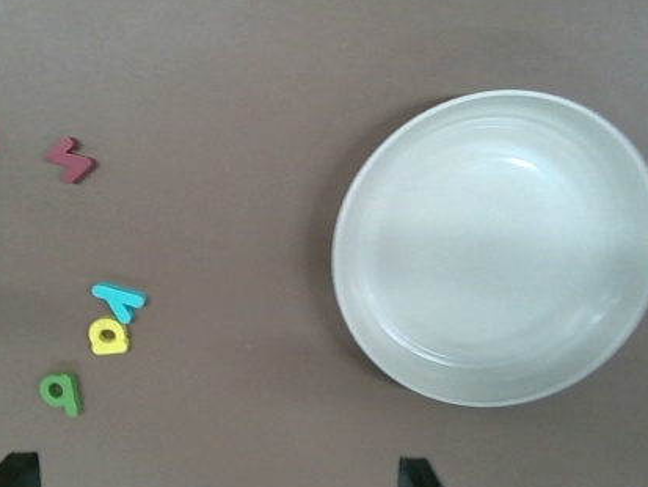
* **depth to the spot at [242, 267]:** 15.8 inches
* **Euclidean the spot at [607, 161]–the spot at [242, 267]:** 9.2 inches
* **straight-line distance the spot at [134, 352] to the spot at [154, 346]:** 0.6 inches
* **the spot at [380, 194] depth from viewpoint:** 15.0 inches
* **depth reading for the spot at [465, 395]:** 16.1 inches
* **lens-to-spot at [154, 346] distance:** 16.2 inches
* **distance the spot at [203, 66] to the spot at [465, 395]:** 10.6 inches
